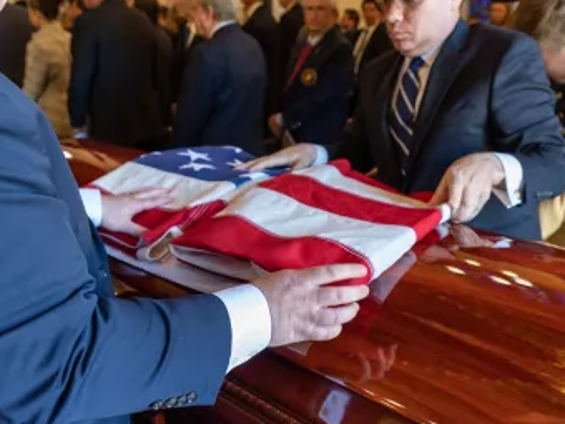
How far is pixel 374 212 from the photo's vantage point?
1115mm

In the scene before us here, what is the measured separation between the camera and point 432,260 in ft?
3.60

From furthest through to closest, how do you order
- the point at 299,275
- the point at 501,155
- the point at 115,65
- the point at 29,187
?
the point at 115,65
the point at 501,155
the point at 299,275
the point at 29,187

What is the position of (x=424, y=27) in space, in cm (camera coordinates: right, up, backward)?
(37, 49, -159)

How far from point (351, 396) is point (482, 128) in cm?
100

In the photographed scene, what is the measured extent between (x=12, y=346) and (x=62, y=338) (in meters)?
0.05

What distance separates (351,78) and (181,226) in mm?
2969

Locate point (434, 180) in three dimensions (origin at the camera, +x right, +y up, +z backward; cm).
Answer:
(41, 9, -164)

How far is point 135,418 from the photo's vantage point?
1.12 meters

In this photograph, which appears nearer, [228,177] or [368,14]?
[228,177]

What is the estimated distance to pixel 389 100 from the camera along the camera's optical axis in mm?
1790

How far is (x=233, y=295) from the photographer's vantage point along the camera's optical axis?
79 centimetres

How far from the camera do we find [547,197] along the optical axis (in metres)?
1.48

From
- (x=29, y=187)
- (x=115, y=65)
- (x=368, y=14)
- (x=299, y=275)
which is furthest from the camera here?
(x=368, y=14)

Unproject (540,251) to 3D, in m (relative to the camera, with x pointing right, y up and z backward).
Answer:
(0.49, -0.07, -1.18)

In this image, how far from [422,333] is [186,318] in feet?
1.17

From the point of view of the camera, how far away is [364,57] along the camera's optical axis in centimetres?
447

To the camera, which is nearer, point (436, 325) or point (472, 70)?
point (436, 325)

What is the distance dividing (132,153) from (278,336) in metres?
1.30

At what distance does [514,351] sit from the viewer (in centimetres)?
83

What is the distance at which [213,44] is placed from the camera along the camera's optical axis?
3.36 meters

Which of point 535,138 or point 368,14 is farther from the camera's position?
point 368,14

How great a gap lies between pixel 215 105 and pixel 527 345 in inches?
112
